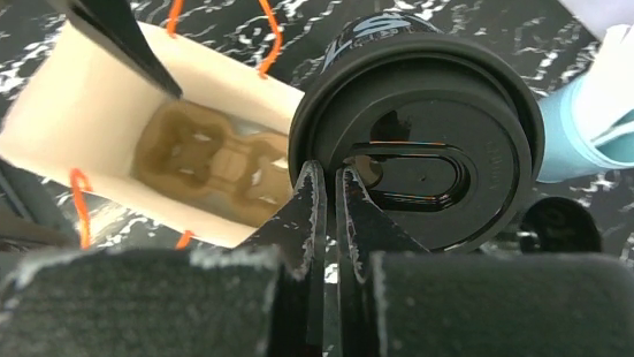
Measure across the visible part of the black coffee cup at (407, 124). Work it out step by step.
Physical size ≈ 7.8 cm
Opposite edges: (316, 79), (530, 185)
Apparent size = √((530 - 316)² + (185 - 79)²) = 239 px
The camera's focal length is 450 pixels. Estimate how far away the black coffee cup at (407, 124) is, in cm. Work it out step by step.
Distance from the camera = focal length × physical size / apparent size = 450 × 7.8 / 239 = 14.7 cm
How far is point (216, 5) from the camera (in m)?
0.62
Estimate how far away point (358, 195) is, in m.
0.11
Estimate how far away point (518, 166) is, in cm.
14.4
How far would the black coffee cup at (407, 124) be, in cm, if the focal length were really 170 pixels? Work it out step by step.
Distance from the camera = focal length × physical size / apparent size = 170 × 7.8 / 239 = 5.5 cm
